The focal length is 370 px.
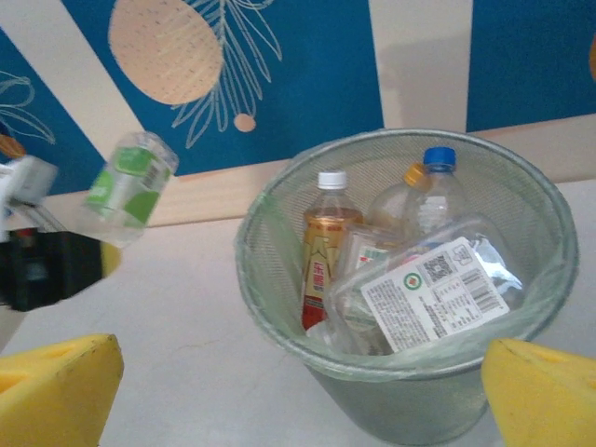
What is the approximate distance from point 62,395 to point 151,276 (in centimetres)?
71.8

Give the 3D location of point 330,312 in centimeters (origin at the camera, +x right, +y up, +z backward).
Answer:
(2.6, -6.8, -28.0)

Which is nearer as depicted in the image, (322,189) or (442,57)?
(322,189)

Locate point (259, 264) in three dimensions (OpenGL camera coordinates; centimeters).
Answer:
(-3.4, -3.7, -33.8)

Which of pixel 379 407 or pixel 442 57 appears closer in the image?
pixel 379 407

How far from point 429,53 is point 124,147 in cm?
41.3

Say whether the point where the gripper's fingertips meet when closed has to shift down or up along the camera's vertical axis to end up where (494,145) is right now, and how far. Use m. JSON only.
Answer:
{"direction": "up", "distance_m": 0.104}

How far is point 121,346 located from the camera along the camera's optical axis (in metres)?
0.638

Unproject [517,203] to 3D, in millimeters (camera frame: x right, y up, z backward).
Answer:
(196, 18, -322)

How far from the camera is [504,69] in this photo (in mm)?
502

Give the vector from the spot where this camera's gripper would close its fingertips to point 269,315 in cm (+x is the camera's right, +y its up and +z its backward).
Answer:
(-2.1, -3.5, -18.1)

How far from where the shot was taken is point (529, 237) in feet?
1.006

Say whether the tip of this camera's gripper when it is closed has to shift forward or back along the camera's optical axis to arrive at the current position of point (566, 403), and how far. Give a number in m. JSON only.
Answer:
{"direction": "back", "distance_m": 0.028}

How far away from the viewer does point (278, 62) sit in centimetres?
53.7

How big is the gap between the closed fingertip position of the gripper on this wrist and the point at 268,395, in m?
0.466

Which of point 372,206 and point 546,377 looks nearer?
point 546,377

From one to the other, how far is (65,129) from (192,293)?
388 millimetres

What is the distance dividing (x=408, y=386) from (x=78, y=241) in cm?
29.6

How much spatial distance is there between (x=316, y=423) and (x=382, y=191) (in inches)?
12.05

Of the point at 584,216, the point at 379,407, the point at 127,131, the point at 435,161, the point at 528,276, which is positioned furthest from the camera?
the point at 127,131

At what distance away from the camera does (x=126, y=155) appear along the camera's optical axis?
14.79 inches

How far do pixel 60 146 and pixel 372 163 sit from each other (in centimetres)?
63.3

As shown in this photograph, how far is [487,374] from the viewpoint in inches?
3.64

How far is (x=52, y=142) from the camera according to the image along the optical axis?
2.320 feet

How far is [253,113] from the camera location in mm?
604

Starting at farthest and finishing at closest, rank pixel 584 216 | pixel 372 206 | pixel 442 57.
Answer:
pixel 584 216 → pixel 442 57 → pixel 372 206

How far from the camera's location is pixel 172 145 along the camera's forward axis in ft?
2.207
